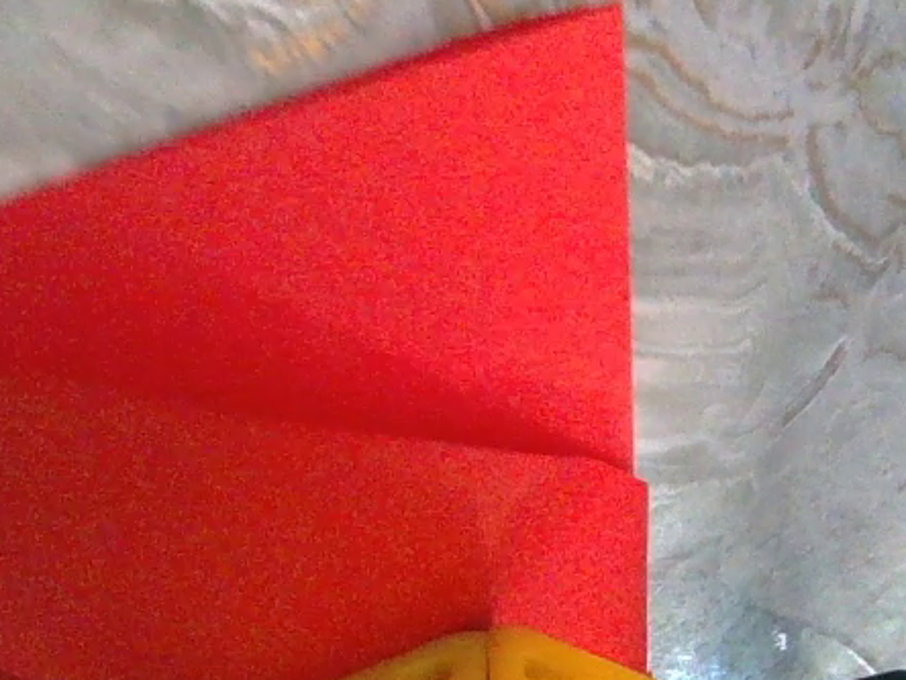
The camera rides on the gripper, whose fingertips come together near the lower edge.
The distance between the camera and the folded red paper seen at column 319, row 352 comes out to 64 mm.
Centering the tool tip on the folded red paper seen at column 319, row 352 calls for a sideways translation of 13 mm to the left.
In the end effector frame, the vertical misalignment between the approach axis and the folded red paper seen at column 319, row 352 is 46 mm up.
